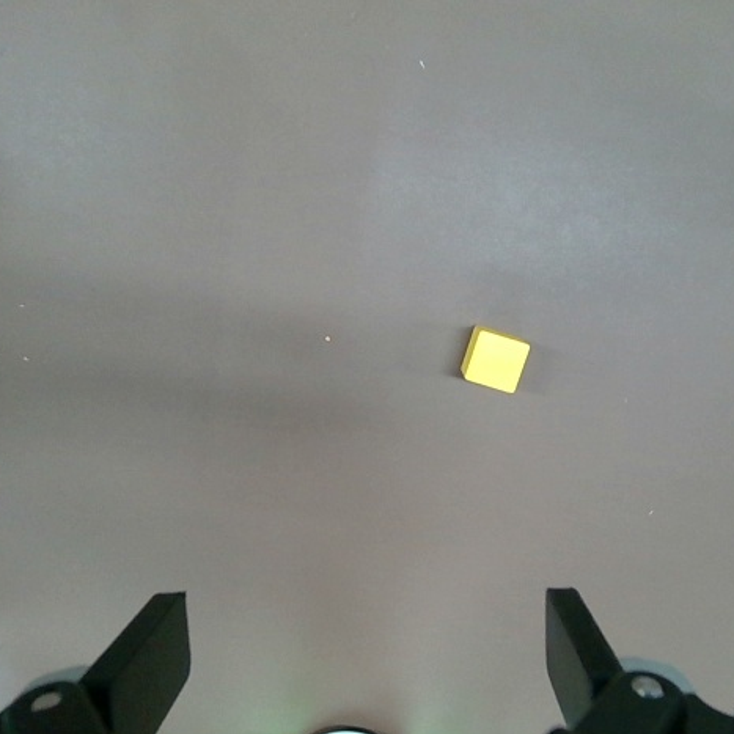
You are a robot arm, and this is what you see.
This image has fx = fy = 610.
Tell me how much farther the gripper must advance to line up with the small bright-yellow cube. Use m. -> 0.417
what correction lines the end effector up with the small bright-yellow cube? horizontal and vertical
Use m. -> 0.098 to the right, 0.035 up
